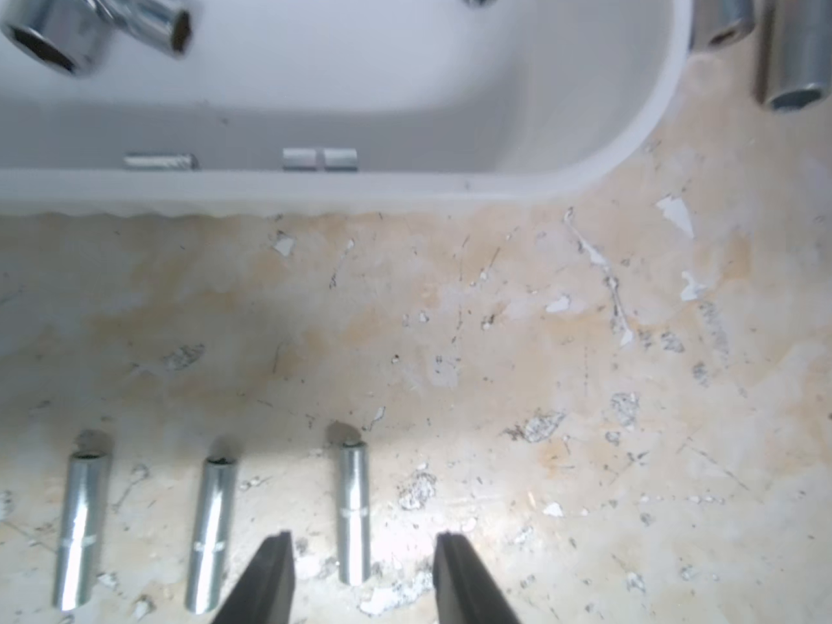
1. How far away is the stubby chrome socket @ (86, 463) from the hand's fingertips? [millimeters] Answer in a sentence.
The stubby chrome socket @ (86, 463) lies roughly 109 mm from the fingertips.
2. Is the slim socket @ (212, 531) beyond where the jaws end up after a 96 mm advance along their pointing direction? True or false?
False.
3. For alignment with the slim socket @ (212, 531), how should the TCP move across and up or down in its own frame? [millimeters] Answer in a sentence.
Aligning the claw with the slim socket @ (212, 531) in the gripper's own frame takes 57 mm left and 44 mm down.
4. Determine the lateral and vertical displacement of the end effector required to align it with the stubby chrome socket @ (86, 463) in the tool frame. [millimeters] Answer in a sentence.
Aligning the claw with the stubby chrome socket @ (86, 463) in the tool frame takes 96 mm left and 20 mm down.
